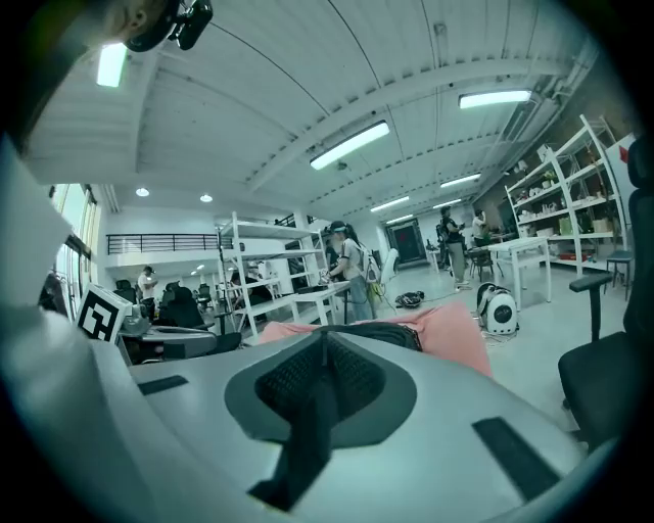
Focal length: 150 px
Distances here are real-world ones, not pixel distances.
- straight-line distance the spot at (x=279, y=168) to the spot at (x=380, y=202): 3.900 m
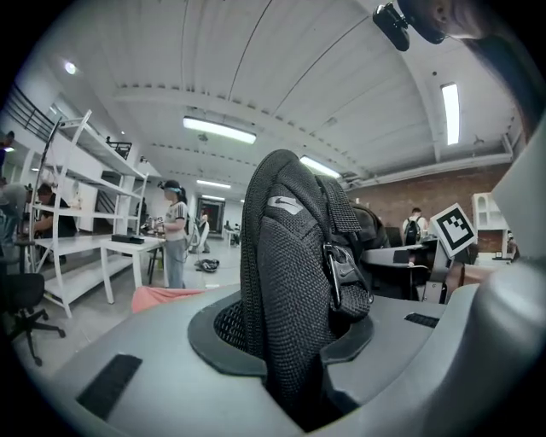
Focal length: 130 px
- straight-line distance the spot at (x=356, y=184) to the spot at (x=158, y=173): 7.231 m
